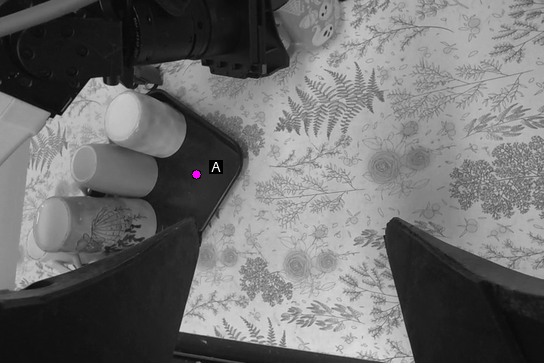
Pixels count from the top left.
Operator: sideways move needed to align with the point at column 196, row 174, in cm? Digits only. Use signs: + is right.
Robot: -15.2
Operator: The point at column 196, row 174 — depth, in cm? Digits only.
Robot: 51.7
